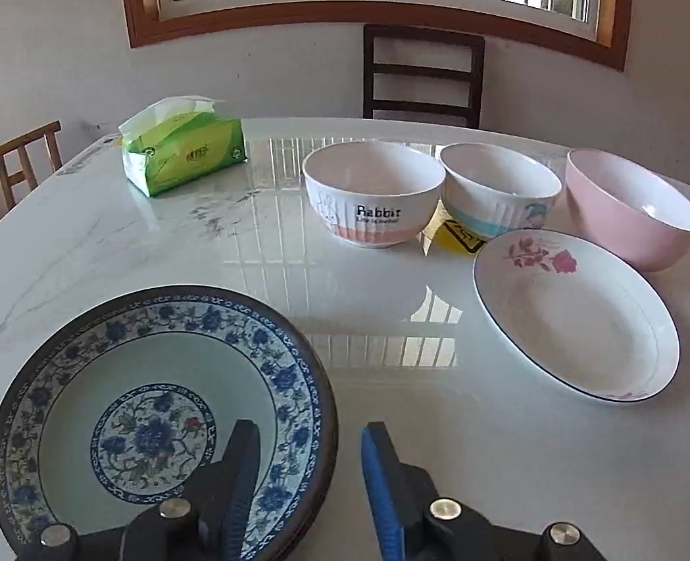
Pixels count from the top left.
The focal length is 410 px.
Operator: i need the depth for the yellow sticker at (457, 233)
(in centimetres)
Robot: Somewhere near 34.5 centimetres.
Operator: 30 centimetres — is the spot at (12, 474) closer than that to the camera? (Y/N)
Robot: Y.
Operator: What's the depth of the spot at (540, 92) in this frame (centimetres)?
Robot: Roughly 101.0 centimetres from the viewpoint.
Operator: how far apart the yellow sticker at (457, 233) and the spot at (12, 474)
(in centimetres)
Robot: About 36.6 centimetres apart.
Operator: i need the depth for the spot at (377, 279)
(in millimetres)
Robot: The camera is 292 millimetres from the spot at (377, 279).
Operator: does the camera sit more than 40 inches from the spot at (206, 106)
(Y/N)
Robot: N.
